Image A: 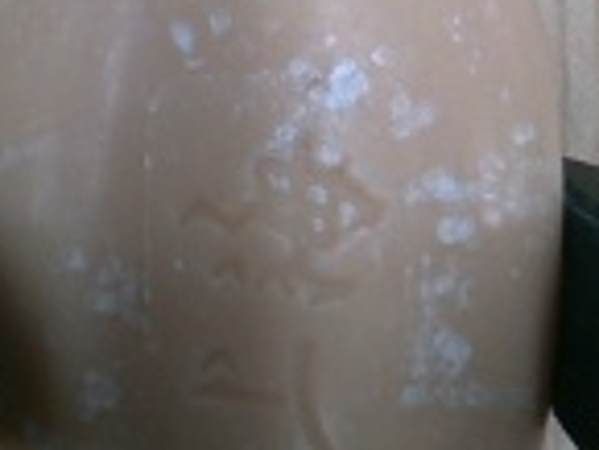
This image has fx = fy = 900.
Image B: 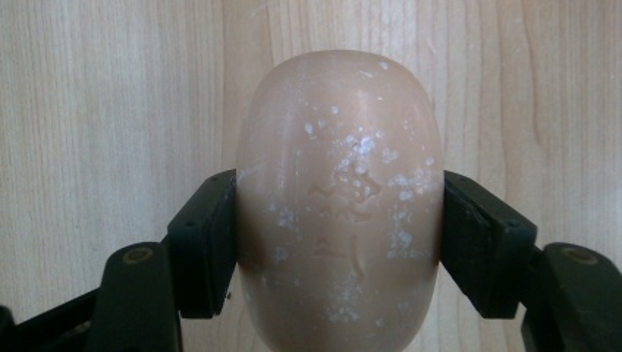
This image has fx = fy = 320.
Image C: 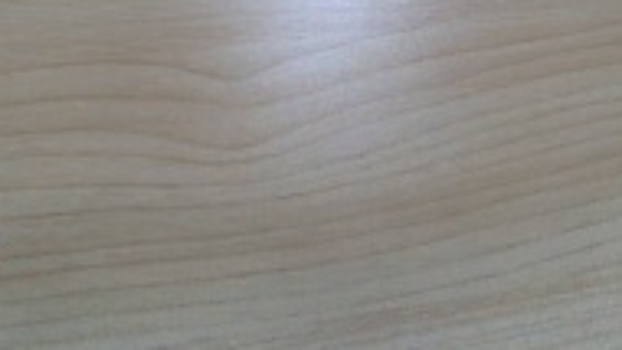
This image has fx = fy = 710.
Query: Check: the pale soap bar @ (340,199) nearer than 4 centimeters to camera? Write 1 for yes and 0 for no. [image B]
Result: 0
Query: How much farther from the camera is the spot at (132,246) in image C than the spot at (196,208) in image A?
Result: 11.1 centimeters
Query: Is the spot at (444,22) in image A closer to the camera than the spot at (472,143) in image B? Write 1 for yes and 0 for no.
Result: 1
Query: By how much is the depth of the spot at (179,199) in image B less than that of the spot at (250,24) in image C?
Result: 9.4 centimeters
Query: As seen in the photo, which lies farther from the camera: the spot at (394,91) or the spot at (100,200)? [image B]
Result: the spot at (100,200)
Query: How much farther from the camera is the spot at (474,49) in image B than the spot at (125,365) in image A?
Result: 7.4 centimeters
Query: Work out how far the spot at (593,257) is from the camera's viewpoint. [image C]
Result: 18.1 centimeters
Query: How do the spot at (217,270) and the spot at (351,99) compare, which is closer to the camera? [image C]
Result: the spot at (217,270)
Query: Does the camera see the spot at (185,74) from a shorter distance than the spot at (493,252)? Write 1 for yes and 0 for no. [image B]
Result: 0
